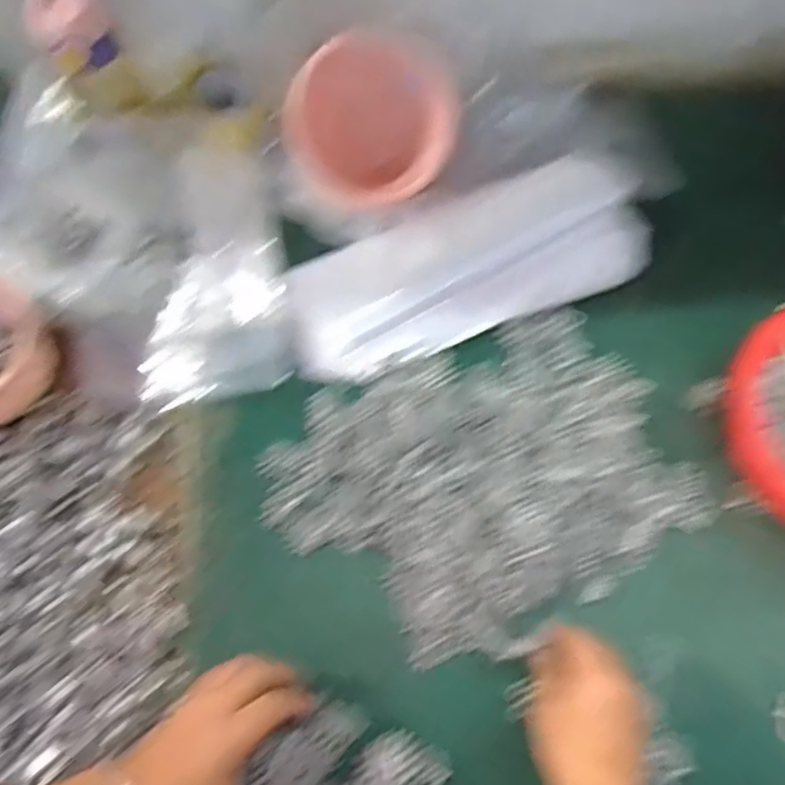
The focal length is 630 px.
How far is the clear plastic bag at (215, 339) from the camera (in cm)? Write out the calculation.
Edge pixels: (216, 251), (215, 400)
True span ≈ 14.7 cm
Span in the image = √((216 - 215)² + (400 - 251)²) = 149 px
Distance from the camera = focal length · true span / span in the image = 630 · 14.7 / 149 = 62.2 cm
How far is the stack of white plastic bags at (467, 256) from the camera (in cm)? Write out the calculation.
Edge pixels: (296, 344), (643, 216)
True span ≈ 36.2 cm
Span in the image = √((643 - 296)² + (344 - 216)²) = 370 px
Distance from the camera = focal length · true span / span in the image = 630 · 36.2 / 370 = 61.6 cm
